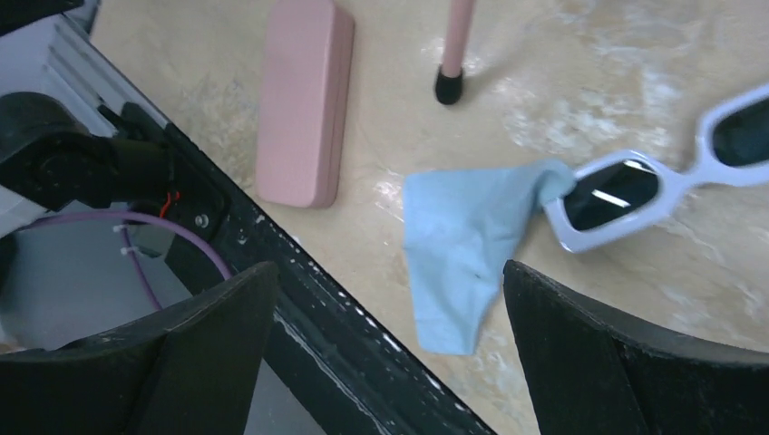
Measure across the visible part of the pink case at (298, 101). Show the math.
Actual span: about 7.2 cm
Endpoints: (260, 98), (345, 106)
Apparent span = sqrt((345 - 260)^2 + (106 - 98)^2) = 85 px
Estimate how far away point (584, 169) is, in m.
0.229
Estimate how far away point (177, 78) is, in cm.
41.8
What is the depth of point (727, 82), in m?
0.211
